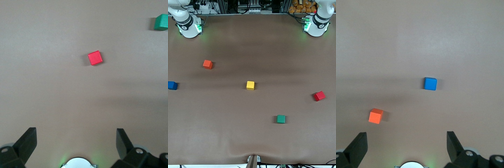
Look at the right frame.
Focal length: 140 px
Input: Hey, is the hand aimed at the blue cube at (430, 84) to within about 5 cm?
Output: No.
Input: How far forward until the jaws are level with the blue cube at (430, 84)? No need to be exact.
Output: 17 in or so.
